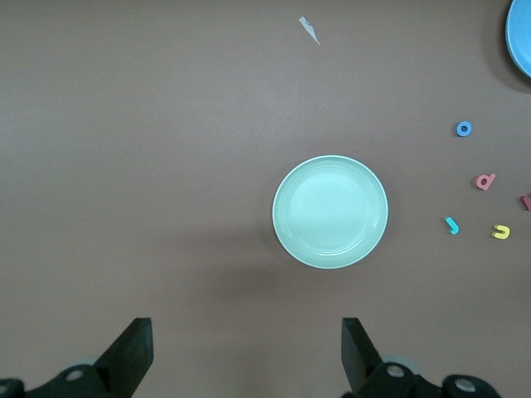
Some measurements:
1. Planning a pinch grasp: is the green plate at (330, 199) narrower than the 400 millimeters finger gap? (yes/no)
yes
